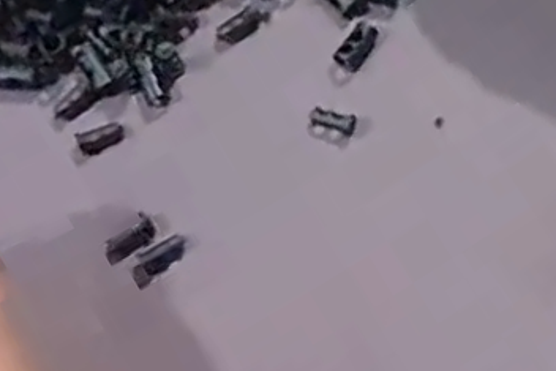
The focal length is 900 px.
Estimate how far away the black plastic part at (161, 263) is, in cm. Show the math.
Edges: (133, 278), (185, 236)
Real size ~ 2.3 cm
Size in the image = sqrt((185 - 133)**2 + (278 - 236)**2) = 67 px
Distance from the camera = focal length * real size / size in the image = 900 * 2.3 / 67 = 30.9 cm
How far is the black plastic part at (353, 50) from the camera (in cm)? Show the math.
Edges: (373, 24), (341, 68)
Real size ~ 2.0 cm
Size in the image = sqrt((373 - 341)**2 + (68 - 24)**2) = 54 px
Distance from the camera = focal length * real size / size in the image = 900 * 2.0 / 54 = 33.3 cm
